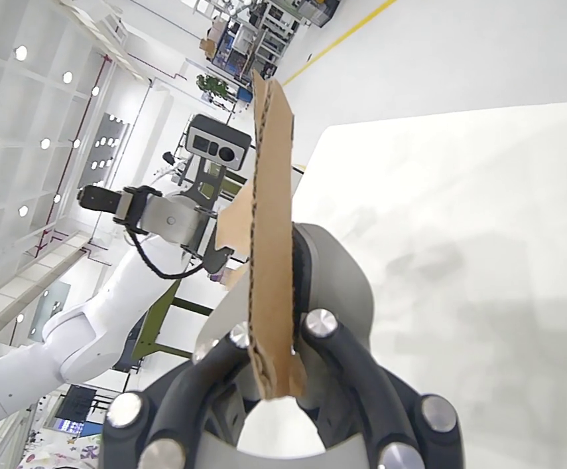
Query: Measure how far pixel (48, 301) and pixel (494, 150) are from each other. Measure in cm.
Result: About 671.7 centimetres
Query: Measure how far pixel (197, 369) and pixel (32, 330) are from each other. Measure in cm.
Result: About 683.2 centimetres
Query: Measure how far pixel (440, 283) and pixel (414, 257) are from each other. Measure in cm.
Result: About 4.5 centimetres
Query: Looking at this photo, what's the depth of pixel (90, 5) (cm)?
Result: About 389.0 centimetres
Query: Give the depth of pixel (197, 369) relative to the camera. Measure in cm.
Result: About 7.3 centimetres
Query: Which object lies further away from the lens, pixel (48, 301) or pixel (414, 257)?
Result: Pixel (48, 301)
Query: Next: pixel (32, 330) or pixel (494, 150), which is closer to the camera?
Result: Pixel (494, 150)
Query: Can you tell how far pixel (440, 283) is from the camera (cm)?
Result: About 26.5 centimetres
